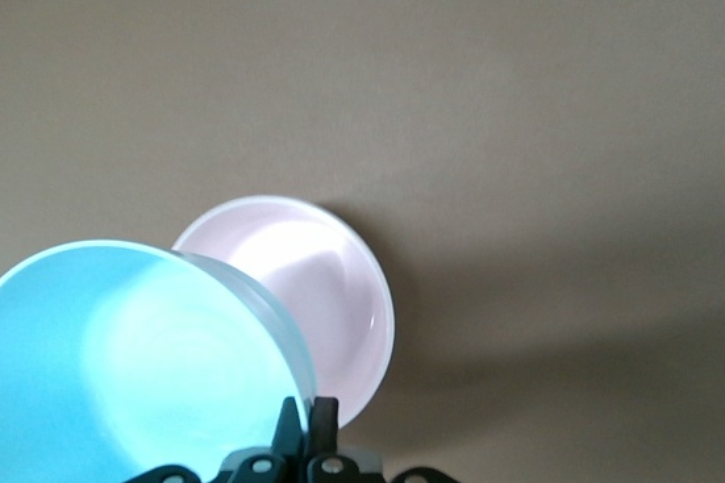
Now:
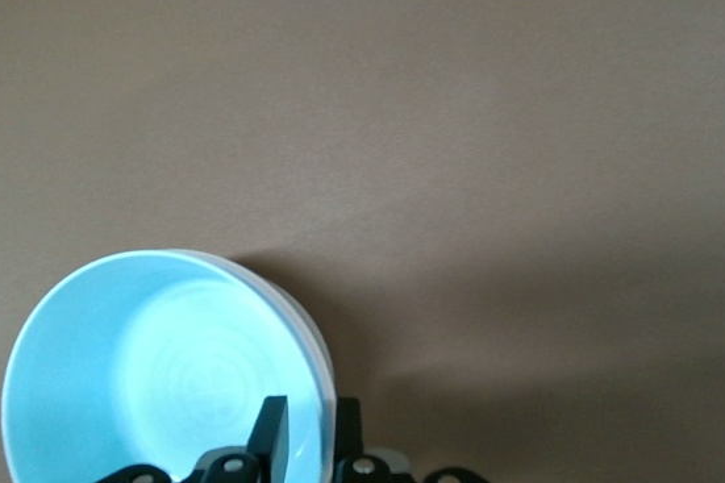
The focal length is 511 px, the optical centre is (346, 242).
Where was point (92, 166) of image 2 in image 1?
[186, 133]
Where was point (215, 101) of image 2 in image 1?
[285, 78]
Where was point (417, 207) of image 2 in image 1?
[450, 159]
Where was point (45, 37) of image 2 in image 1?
[143, 28]
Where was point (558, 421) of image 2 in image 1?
[561, 325]
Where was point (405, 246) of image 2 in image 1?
[441, 191]
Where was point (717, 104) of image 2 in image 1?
[690, 72]
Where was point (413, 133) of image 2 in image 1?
[446, 101]
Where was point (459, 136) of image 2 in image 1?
[483, 102]
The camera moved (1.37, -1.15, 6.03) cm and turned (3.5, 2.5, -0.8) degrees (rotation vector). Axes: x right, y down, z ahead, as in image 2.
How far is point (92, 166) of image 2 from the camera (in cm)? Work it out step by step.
In image 1: (186, 133)
Lens distortion: small
With the camera's turn undone = (186, 133) rotated by (-3.5, -2.5, 0.8) degrees = (164, 162)
Disparity in x = 164 - 92 = 72 px
Pixels from centre = 164 - 346 = -182 px
Depth = (focal length × move right - pixels from centre × move ahead) / disparity = (511 × 1.37 - (-182) × 6.03) / 72 = (700.07 - (-1097.46)) / 72 = 1797.53 / 72 = 25.0 cm
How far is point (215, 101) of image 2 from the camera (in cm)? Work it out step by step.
In image 1: (285, 78)
Lens distortion: small
With the camera's turn undone = (285, 78) rotated by (-3.5, -2.5, 0.8) degrees = (266, 110)
Disparity in x = 266 - 215 = 51 px
Pixels from centre = 266 - 346 = -80 px
Depth = (focal length × move right - pixels from centre × move ahead) / disparity = (511 × 1.37 - (-80) × 6.03) / 51 = (700.07 - (-482.4)) / 51 = 1182.47 / 51 = 23.2 cm
